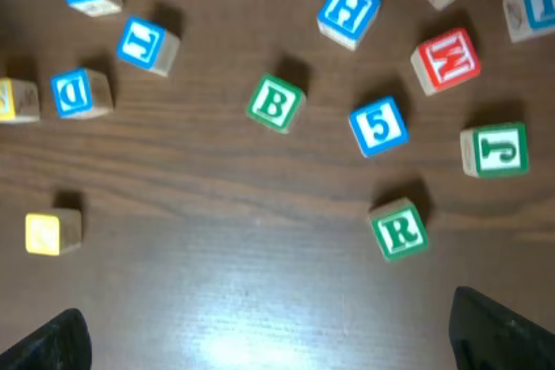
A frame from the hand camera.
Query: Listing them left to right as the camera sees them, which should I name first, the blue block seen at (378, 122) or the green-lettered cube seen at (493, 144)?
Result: the blue block
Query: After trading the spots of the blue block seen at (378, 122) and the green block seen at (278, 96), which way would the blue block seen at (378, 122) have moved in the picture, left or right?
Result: left
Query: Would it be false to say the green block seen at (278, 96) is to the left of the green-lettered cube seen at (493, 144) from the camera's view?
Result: no
